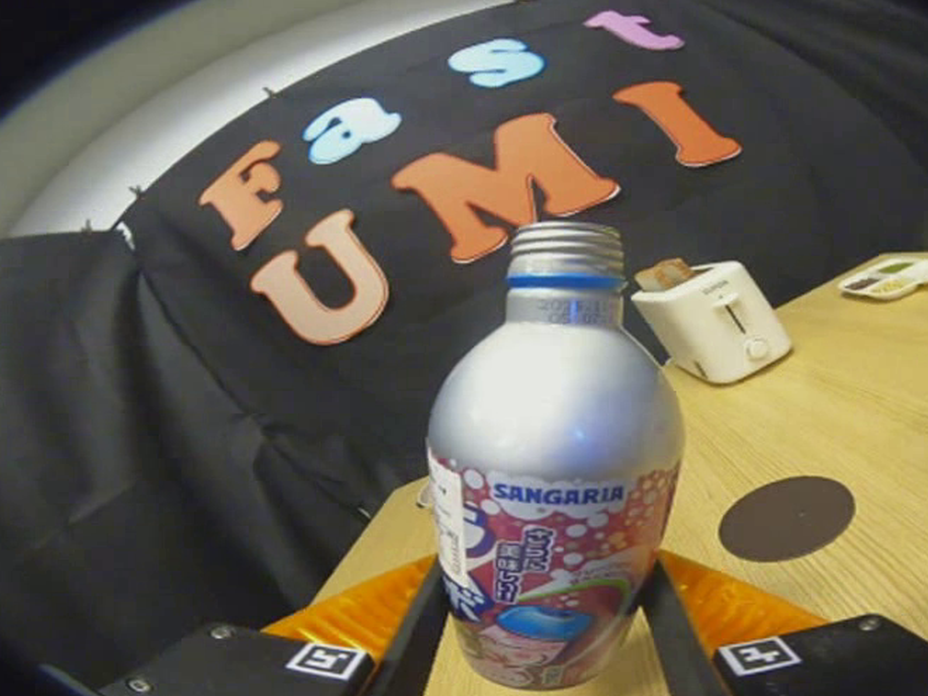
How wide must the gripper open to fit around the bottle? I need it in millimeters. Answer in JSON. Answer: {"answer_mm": 59}
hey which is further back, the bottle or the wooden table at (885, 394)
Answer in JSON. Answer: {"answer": "wooden table"}
